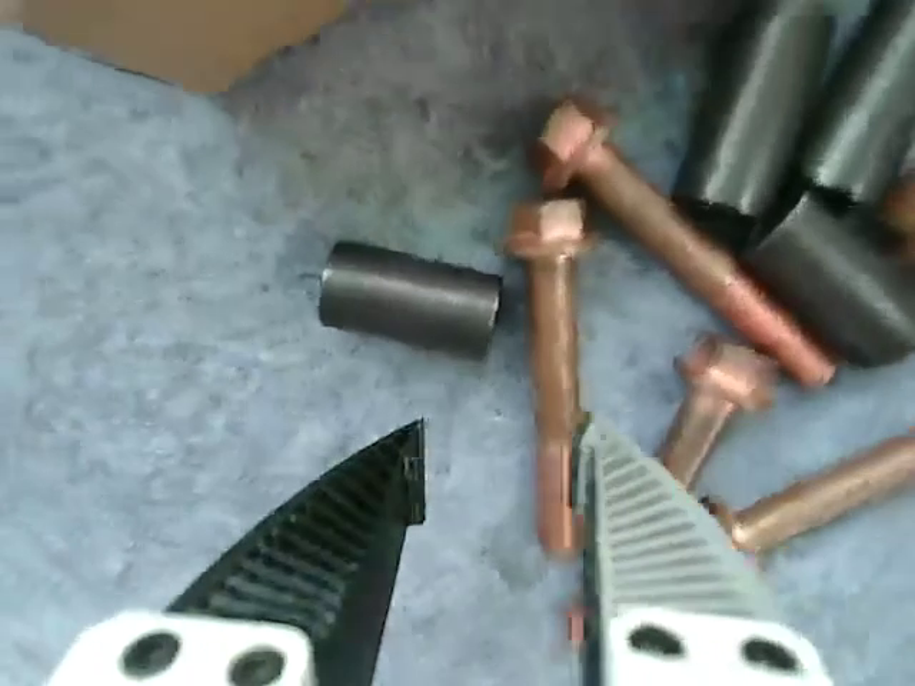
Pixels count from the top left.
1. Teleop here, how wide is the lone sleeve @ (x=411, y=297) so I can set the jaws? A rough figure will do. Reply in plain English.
Approximately 16 millimeters.
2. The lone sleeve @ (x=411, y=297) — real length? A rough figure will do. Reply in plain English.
About 33 millimeters.
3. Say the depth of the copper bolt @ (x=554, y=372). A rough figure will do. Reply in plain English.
It's about 125 millimeters away.
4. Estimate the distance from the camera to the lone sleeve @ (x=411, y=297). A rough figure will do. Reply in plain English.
Somewhere near 117 millimeters.
